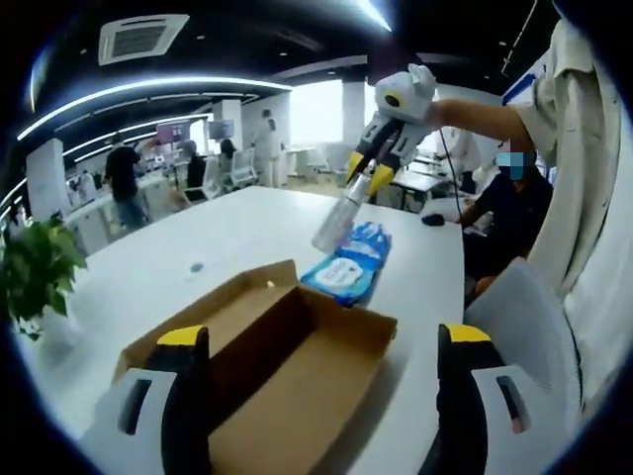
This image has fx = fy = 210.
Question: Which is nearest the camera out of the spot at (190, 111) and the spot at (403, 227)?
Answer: The spot at (403, 227).

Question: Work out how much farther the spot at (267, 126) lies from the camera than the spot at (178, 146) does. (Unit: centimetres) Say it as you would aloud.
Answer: Eighty-three centimetres.

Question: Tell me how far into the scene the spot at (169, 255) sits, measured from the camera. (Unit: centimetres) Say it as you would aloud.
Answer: Fifty-two centimetres.

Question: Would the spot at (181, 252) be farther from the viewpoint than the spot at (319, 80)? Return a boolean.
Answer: False

